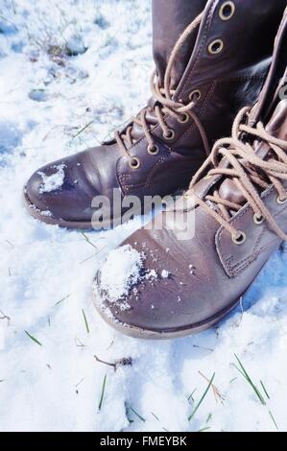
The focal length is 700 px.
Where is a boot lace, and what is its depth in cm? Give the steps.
Pixel: (162, 105)
Endpoints: (131, 164), (201, 14)
Size in the image = sqrt((201 - 131)^2 + (164 - 14)^2) = 166 px
Actual size ≈ 14.7 cm
Distance from the camera = focal length * actual size / size in the image = 700 * 14.7 / 166 = 62.0 cm
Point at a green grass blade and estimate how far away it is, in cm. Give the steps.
Pixel: (250, 381)
Endpoints: (234, 354), (265, 405)
Size in the image = sqrt((265 - 234)^2 + (405 - 354)^2) = 60 px
Actual size ≈ 4.6 cm
Distance from the camera = focal length * actual size / size in the image = 700 * 4.6 / 60 = 53.7 cm
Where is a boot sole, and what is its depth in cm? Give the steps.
Pixel: (161, 333)
Endpoints: (104, 320), (234, 308)
Size in the image = sqrt((234 - 104)^2 + (320 - 308)^2) = 131 px
Actual size ≈ 10.2 cm
Distance from the camera = focal length * actual size / size in the image = 700 * 10.2 / 131 = 54.5 cm
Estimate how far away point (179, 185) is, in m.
0.670
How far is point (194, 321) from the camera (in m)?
0.549
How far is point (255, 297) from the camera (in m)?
0.583
